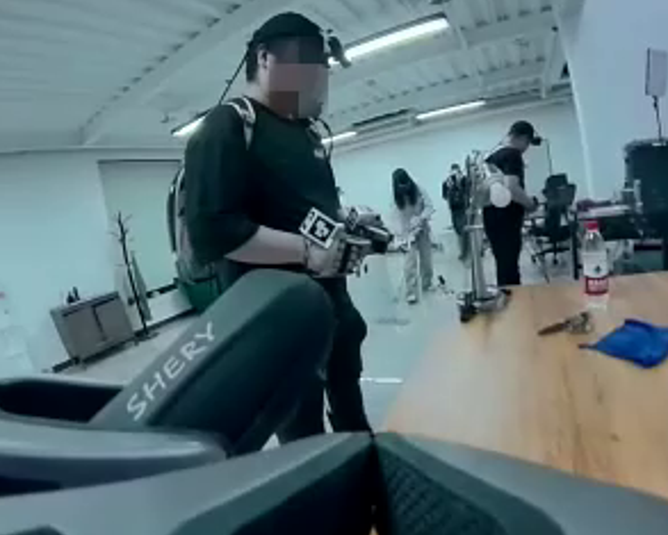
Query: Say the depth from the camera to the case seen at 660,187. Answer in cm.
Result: Close to 226.3 cm.
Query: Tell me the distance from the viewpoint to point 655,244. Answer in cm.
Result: 247.3 cm from the camera.
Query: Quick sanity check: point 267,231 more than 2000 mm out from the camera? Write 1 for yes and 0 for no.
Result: 0
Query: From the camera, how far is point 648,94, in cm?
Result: It's about 199.2 cm away.
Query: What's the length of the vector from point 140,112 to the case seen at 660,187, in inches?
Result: My estimate is 225.2 in.
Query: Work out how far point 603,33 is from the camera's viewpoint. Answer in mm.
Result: Around 2317 mm.
